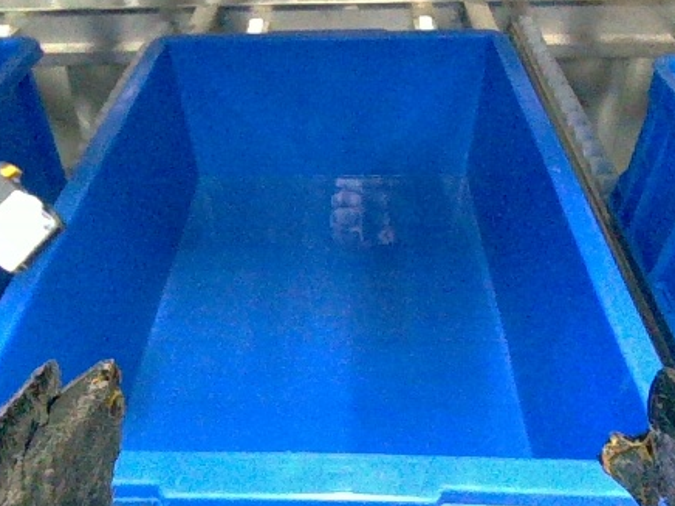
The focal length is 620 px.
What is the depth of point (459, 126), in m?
0.702
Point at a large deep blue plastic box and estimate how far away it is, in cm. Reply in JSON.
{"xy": [330, 249], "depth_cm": 65.1}
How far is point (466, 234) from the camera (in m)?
0.661
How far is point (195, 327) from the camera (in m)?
0.571
